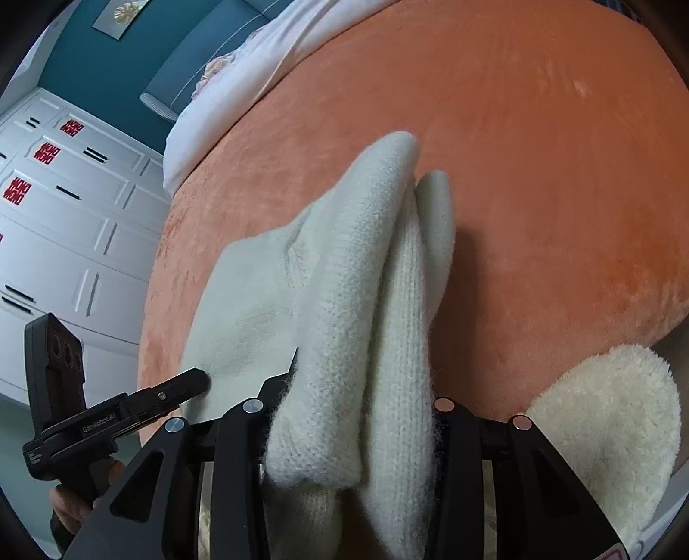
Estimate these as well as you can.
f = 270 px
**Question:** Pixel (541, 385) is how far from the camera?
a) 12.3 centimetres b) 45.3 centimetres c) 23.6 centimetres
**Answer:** a)

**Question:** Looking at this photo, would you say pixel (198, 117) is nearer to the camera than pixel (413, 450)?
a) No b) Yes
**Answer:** a)

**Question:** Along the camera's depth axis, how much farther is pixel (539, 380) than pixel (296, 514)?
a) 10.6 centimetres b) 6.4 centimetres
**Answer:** b)

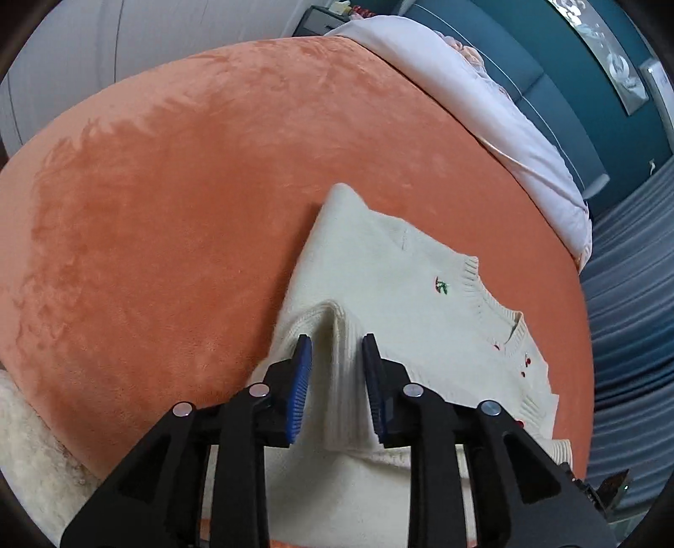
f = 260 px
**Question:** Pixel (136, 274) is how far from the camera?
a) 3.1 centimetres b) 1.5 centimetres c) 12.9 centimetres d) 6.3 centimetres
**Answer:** c)

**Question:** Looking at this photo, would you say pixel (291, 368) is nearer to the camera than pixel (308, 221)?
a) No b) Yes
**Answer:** b)

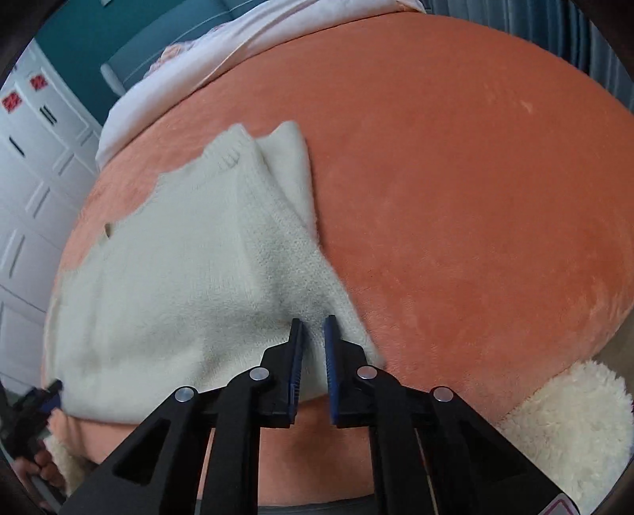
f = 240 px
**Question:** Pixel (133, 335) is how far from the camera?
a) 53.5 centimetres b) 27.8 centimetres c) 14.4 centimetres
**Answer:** c)

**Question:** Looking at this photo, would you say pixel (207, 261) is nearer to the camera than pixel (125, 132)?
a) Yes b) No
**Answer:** a)

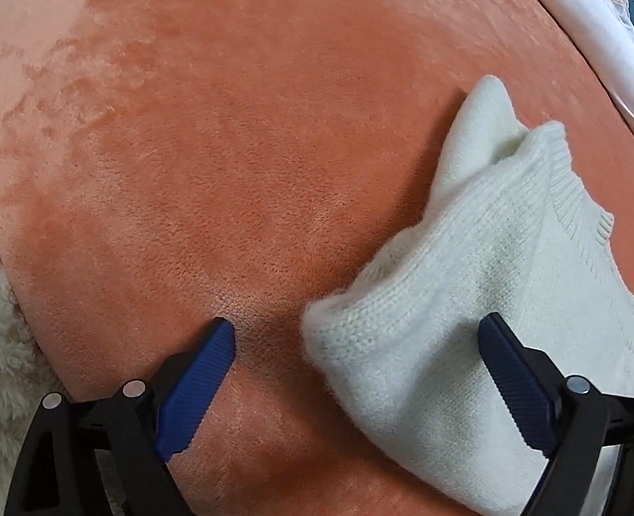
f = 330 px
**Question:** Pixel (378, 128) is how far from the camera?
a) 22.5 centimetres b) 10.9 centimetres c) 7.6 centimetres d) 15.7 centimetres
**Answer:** d)

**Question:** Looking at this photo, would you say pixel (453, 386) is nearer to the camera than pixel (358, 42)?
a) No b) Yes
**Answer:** b)

